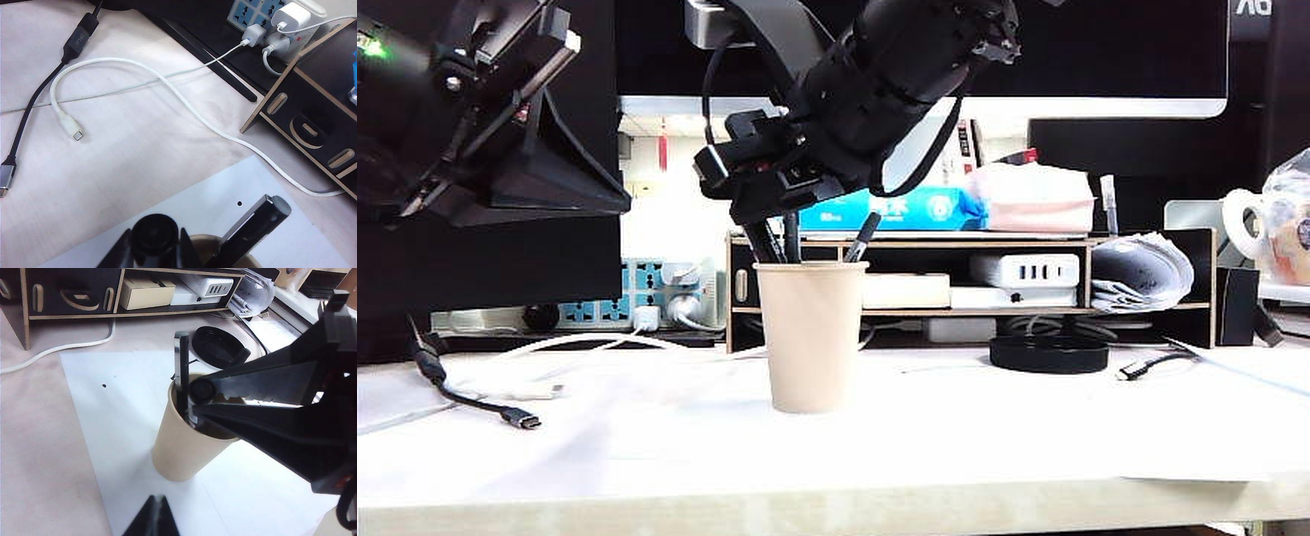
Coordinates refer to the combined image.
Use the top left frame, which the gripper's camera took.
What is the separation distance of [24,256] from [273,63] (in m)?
0.425

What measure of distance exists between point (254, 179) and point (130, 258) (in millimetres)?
222

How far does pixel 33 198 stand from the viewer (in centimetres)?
21.5

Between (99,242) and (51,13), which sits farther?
(51,13)

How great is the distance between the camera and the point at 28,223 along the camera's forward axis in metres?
0.202

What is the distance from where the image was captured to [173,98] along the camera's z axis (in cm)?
32.9

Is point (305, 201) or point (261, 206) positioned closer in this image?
point (261, 206)

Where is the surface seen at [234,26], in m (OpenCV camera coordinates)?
(0.099, -0.202, 0.482)

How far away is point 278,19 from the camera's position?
1.250ft

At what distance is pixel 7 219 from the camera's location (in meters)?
0.200

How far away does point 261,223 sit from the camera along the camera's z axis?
0.392 feet

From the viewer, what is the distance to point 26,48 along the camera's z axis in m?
0.313

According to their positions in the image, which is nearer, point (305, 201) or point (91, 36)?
point (305, 201)

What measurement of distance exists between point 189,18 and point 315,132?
0.217 m

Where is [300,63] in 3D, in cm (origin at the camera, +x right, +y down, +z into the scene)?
(11.2, -6.6, 24.2)

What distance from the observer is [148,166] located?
0.856 ft

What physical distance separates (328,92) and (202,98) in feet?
0.510
